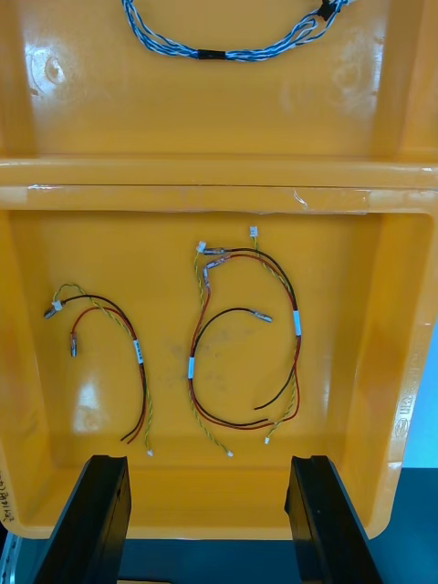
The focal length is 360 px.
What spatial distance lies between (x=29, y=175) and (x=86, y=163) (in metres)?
0.036

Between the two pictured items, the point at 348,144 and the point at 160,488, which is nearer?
the point at 348,144

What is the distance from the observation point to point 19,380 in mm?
309

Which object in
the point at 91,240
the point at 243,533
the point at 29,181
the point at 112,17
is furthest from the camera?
the point at 243,533

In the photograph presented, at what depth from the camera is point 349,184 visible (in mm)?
219

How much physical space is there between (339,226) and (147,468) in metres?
0.304

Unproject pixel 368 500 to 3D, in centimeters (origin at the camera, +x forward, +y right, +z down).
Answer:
(31.4, 13.8, 18.4)

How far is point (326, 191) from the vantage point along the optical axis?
22.1cm

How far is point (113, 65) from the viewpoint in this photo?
0.826ft

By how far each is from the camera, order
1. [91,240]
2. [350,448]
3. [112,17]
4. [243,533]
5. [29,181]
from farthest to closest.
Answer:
[350,448]
[243,533]
[91,240]
[112,17]
[29,181]

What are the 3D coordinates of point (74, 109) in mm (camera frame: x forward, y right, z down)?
(261, -100, -133)

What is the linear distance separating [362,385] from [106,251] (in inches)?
10.08

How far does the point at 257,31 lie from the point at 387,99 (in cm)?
10.5

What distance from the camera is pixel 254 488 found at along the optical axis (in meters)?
0.357

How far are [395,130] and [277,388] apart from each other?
0.782 ft

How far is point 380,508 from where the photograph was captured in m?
0.307

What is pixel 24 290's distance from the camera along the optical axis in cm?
30.9

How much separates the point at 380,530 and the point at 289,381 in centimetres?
15.0

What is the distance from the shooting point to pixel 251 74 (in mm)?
254

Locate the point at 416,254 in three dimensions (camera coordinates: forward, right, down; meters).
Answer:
(0.246, 0.141, -0.026)

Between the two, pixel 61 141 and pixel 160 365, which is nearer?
pixel 61 141

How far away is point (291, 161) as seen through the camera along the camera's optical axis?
0.712 ft

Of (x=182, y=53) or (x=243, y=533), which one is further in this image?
(x=243, y=533)
